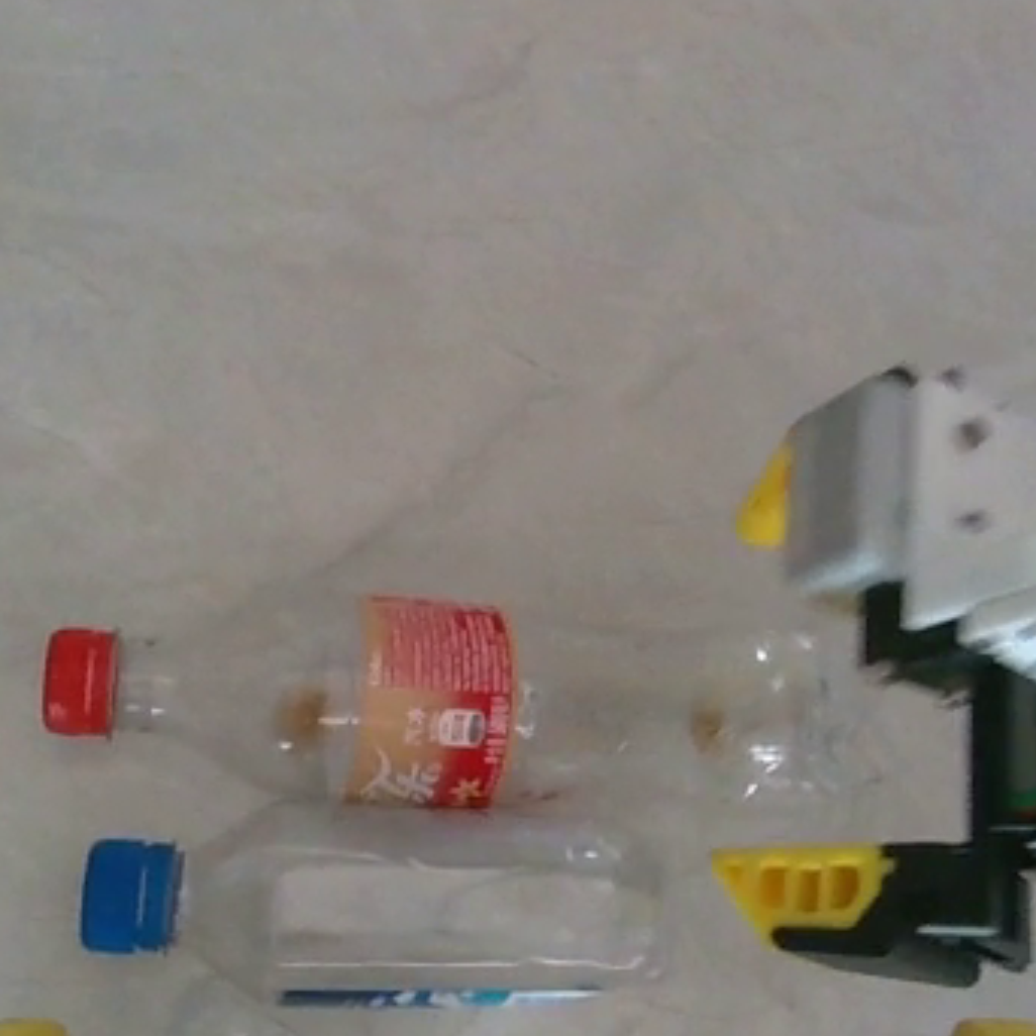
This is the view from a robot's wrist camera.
(1) If a robot correctly reported which side of the blue cap at <131, 886> the bottle at <319, 904> is on, what did it report, right or left?
Solution: Right.
(2) Which would be easier to squeeze onto a nearly full shelf, the bottle at <319, 904> or the blue cap at <131, 886>?
Solution: The blue cap.
(3) Say someone nudges the red cap at <77, 704> straight toward the middle of the picture. Would it slide left or right?
Solution: Right.
(4) Seen from the camera, does reaching the bottle at <319, 904> from its right put the hand between the red cap at <77, 704> and the bottle at <319, 904>?
Solution: No.
(5) If someone wrote a plus sign in front of their answer for the length of the bottle at <319, 904> minus the length of the blue cap at <131, 886>, did they err?
Solution: No.
(6) Which side edge of the frame is the blue cap at <131, 886> farthest from: left or right?
Solution: Right.
